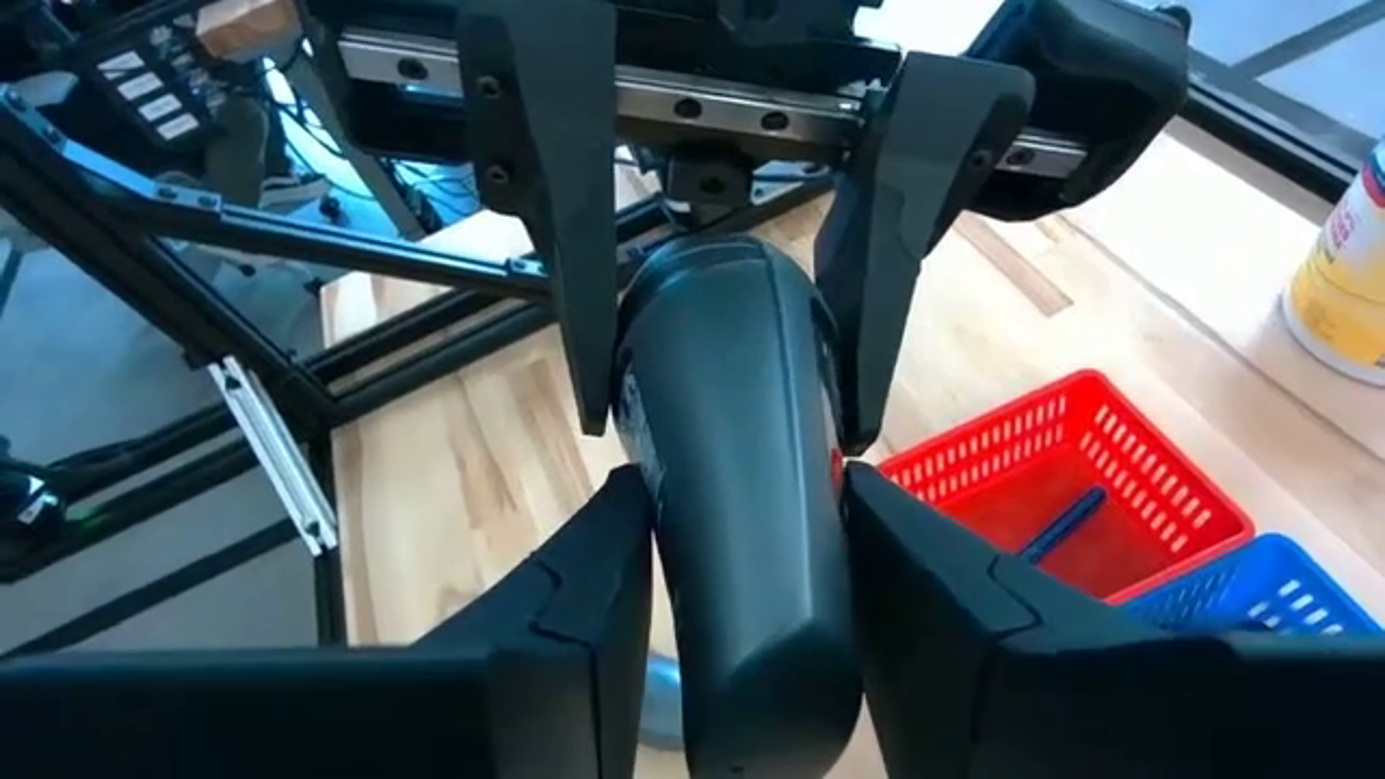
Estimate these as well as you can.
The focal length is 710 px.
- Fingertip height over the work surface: 31.0 centimeters
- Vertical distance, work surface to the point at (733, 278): 33.2 centimeters
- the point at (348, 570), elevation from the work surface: 0.0 centimeters
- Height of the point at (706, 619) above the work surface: 33.4 centimeters
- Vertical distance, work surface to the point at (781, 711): 33.0 centimeters
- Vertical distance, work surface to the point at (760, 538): 33.5 centimeters
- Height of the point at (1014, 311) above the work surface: 0.0 centimeters
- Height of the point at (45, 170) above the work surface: 25.6 centimeters
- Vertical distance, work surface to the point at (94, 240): 21.4 centimeters
